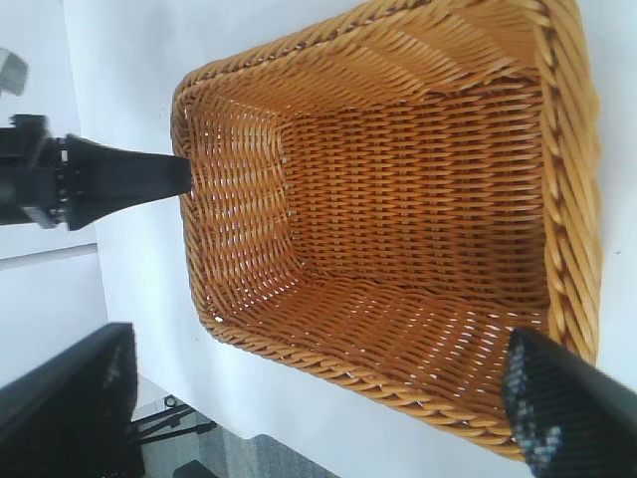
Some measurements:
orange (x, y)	not in frame
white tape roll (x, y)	no white tape roll visible
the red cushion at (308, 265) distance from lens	not in the image
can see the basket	yes
